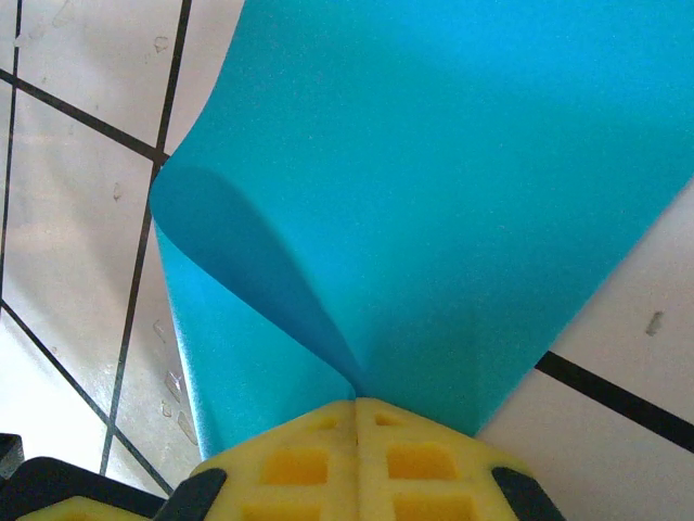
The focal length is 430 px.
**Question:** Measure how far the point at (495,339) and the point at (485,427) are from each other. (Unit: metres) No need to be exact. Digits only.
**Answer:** 0.02

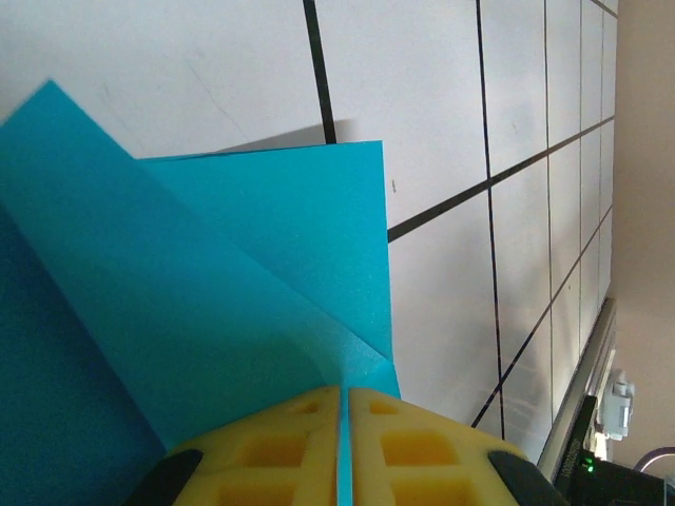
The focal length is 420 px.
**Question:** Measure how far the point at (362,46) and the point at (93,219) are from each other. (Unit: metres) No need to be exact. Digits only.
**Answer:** 0.08

